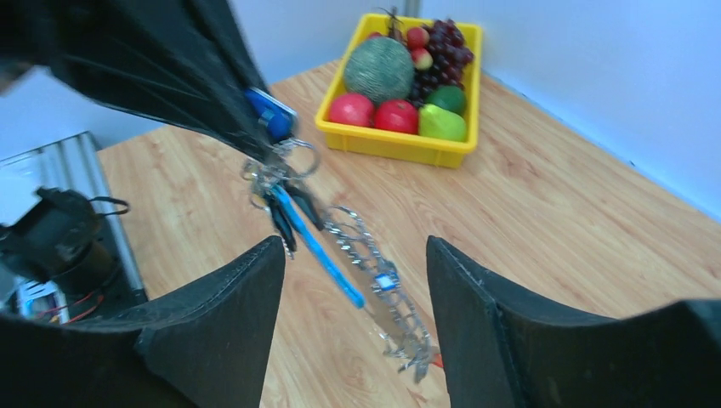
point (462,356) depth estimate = 98 mm.
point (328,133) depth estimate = 580 mm.
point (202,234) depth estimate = 512 mm.
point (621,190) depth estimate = 557 mm.
